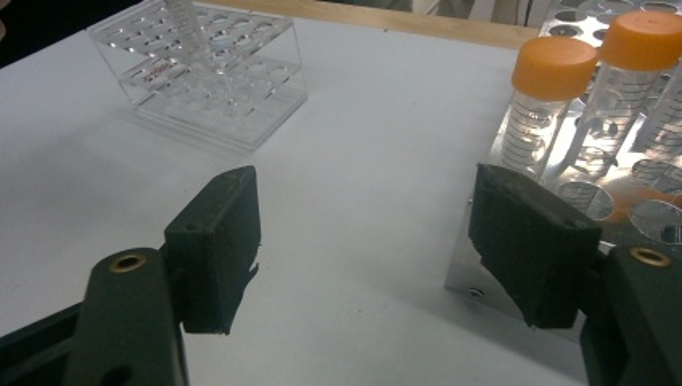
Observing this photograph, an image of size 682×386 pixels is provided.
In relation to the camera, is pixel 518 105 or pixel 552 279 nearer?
pixel 552 279

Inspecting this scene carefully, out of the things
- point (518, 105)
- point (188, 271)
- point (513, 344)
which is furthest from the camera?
point (513, 344)

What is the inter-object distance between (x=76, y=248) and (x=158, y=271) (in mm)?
218

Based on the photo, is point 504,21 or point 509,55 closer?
point 509,55

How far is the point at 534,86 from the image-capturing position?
0.102 m

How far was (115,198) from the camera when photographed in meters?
0.259

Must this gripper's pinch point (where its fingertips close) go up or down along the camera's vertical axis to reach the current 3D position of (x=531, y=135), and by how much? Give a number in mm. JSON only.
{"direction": "up", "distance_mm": 25}

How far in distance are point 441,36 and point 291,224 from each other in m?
0.324

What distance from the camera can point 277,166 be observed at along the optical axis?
0.266 m

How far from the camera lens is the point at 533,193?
84 millimetres

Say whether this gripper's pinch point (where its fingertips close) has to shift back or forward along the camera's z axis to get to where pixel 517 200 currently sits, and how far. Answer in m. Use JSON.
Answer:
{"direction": "back", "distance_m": 0.029}

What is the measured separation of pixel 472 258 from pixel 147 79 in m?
0.303

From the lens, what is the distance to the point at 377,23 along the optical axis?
461 mm

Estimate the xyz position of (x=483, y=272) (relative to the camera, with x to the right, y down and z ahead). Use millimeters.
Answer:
(67, 37, 163)

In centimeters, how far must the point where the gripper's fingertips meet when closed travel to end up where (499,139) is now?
8.1

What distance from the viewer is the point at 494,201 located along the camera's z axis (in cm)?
9.1

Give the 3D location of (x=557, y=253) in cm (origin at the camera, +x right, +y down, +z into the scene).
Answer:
(4.4, 1.2, 7.1)

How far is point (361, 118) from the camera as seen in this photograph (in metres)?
0.296

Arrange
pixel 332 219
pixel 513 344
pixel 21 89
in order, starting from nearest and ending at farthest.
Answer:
pixel 513 344, pixel 332 219, pixel 21 89

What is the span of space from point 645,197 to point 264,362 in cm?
17.7

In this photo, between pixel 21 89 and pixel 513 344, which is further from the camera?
pixel 21 89

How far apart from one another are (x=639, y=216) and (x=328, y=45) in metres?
0.337

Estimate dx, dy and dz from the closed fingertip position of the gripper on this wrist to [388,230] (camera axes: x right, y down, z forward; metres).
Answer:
(0.021, 0.017, 0.106)

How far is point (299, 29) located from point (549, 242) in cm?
41.6

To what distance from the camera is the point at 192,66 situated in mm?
246

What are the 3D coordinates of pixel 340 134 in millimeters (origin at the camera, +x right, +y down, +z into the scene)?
(0, -48, 285)

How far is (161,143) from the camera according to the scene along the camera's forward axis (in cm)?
29.8
